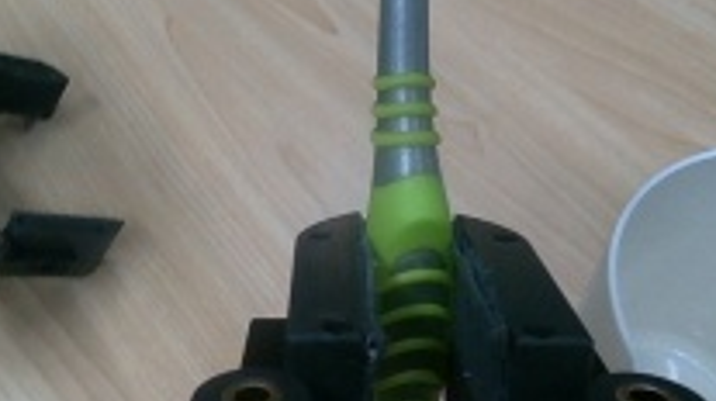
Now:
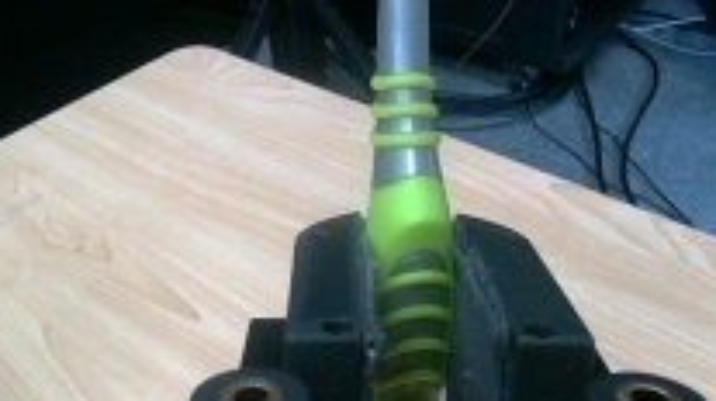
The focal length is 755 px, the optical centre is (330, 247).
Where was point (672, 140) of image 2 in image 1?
out of view
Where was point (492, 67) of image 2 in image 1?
out of view
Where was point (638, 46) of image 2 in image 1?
out of view
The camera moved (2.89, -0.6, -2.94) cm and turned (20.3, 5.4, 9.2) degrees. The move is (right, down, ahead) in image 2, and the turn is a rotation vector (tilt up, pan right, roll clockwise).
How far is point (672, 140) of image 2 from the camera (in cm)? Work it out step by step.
In image 1: out of view, so can't triangulate
Depth by eye ≈ 147.7 cm
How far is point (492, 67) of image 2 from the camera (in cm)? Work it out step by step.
In image 1: out of view, so can't triangulate
Depth by eye ≈ 167.5 cm
